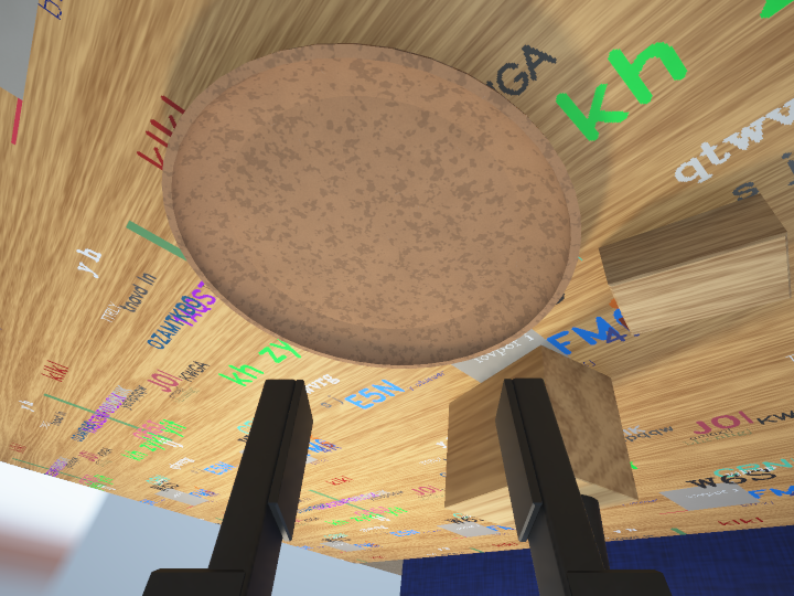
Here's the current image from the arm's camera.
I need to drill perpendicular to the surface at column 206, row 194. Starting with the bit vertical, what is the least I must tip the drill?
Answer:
27°.
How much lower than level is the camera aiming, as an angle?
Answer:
40°.
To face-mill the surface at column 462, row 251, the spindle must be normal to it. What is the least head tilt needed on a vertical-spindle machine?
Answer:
0°.
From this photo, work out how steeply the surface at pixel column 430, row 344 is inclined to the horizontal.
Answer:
33°.
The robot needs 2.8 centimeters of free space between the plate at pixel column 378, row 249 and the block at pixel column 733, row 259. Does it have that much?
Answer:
No.
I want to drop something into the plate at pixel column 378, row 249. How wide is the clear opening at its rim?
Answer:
17.6 centimeters.
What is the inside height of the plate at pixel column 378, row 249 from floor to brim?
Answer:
1.4 centimeters.
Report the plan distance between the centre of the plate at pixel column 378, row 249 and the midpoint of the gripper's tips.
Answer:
2.9 centimeters.
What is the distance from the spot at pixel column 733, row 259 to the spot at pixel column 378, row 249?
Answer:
14.6 centimeters.
